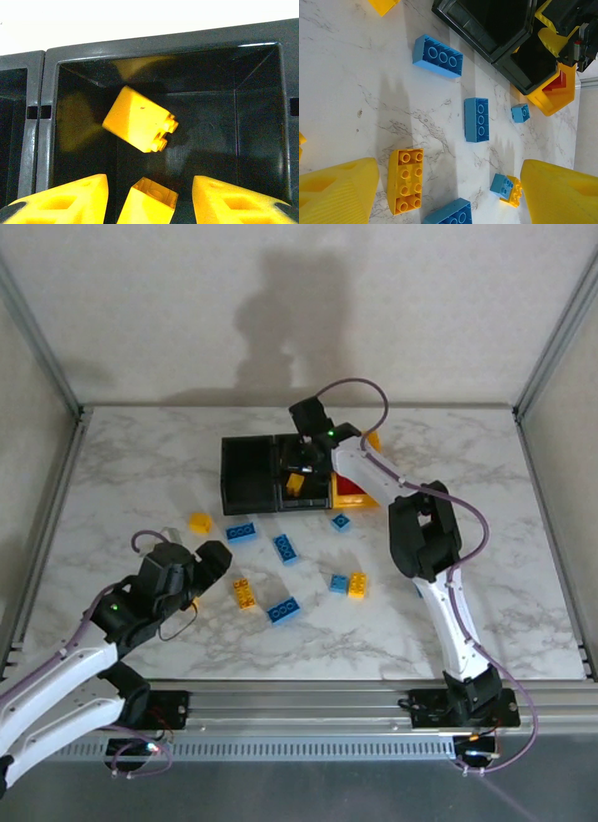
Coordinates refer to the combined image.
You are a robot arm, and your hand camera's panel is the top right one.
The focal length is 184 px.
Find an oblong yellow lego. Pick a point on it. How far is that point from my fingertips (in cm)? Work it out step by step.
Where the fingertips would meet: pixel (449, 168), depth ≈ 9.5 cm
Oblong yellow lego: pixel (405, 179), depth ≈ 18.5 cm
Ahead = object depth - fingertip depth = 18.5 - 9.5 = 9.0 cm
Right of the fingertips ≈ -4.4 cm
Down from the fingertips ≈ 4.0 cm
Straight-line distance = √(ahead² + right² + down²) = √(9.0² + (-4.4)² + 4.0²) = 10.8 cm
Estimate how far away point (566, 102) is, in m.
0.41
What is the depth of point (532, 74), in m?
0.35
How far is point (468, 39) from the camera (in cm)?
24.4
